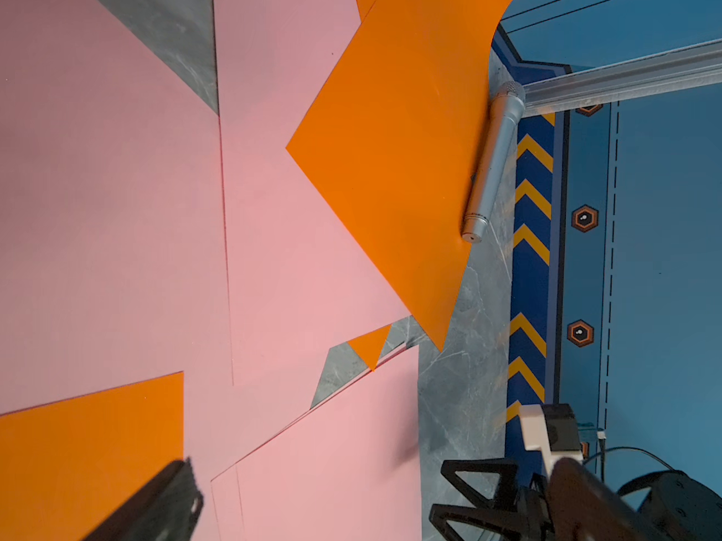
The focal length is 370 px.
Prompt: Please give the horizontal and the vertical move that line up the jaws with the orange paper near (385,144).
Response: 0.8 cm right and 3.2 cm up in the gripper frame.

Prompt: how far do I still have to push forward to be even with the orange paper near (385,144)
Response: About 27.8 cm, forward only.

